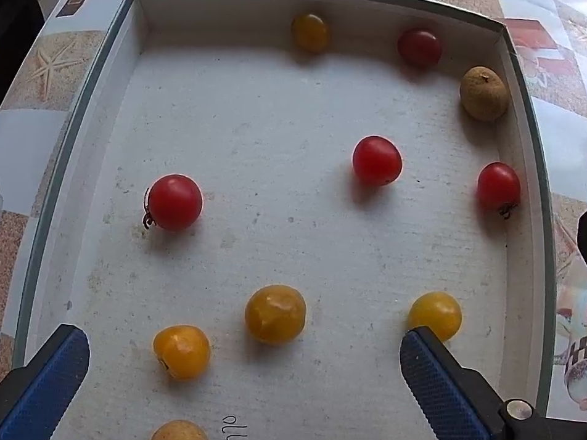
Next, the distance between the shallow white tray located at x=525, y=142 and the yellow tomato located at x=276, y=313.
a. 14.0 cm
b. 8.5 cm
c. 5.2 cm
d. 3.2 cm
a
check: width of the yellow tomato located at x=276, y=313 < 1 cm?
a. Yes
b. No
b
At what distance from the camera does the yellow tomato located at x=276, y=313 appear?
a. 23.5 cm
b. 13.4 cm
b
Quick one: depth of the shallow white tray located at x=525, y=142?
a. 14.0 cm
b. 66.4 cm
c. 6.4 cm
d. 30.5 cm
a
